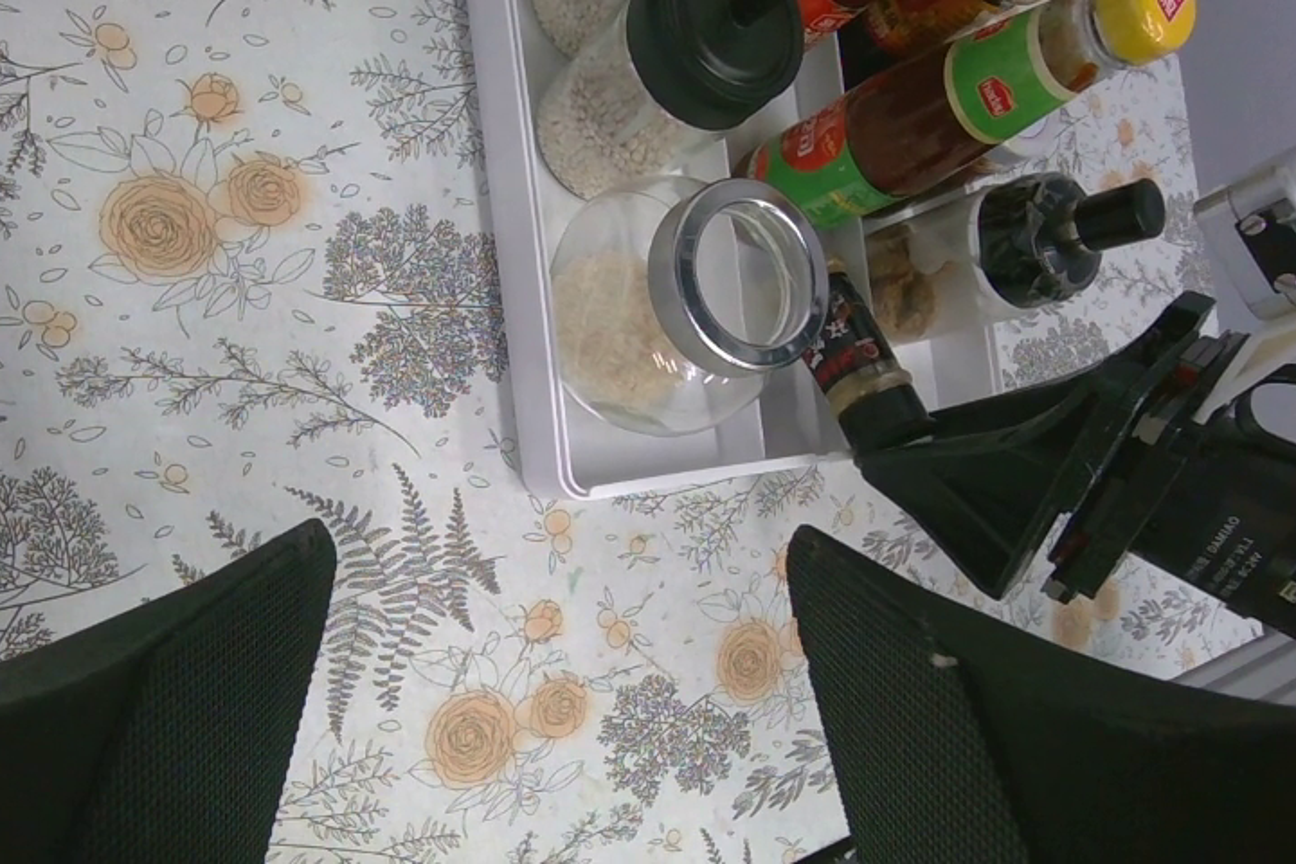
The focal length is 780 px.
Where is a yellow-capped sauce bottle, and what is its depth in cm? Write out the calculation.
Location: (906, 130)
Endpoints: (942, 46), (998, 145)
Size in the image = sqrt((998 - 942)^2 + (145 - 46)^2) = 114 px
True size ≈ 4.2 cm
Depth = focal length * true size / size in the image = 780 * 4.2 / 114 = 28.7 cm
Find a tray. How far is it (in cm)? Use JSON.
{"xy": [589, 459], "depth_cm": 35.7}
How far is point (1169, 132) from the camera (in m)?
0.586
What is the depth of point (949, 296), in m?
0.368
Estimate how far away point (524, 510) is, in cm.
34.4
